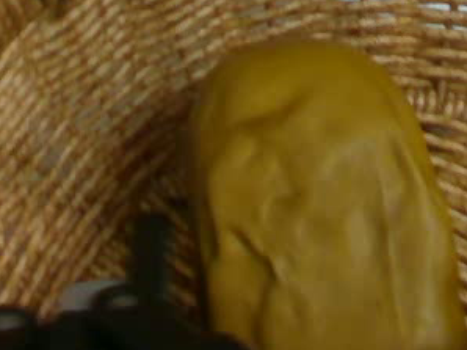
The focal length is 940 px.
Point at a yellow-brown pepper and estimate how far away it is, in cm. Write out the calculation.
Location: (323, 220)
Endpoints: (201, 242), (447, 207)
Apparent size = sqrt((447 - 201)**2 + (242 - 207)**2) = 248 px
Physical size ~ 4.7 cm
Distance from the camera = focal length * physical size / apparent size = 940 * 4.7 / 248 = 17.8 cm
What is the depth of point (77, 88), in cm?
21.3
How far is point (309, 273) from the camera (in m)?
0.170
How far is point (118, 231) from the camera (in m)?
0.231
